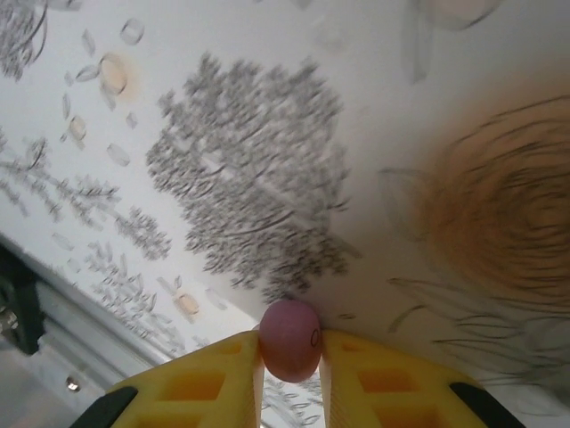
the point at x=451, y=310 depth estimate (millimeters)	72
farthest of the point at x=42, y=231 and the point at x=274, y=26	point at x=42, y=231
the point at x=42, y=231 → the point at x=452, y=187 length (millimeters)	156
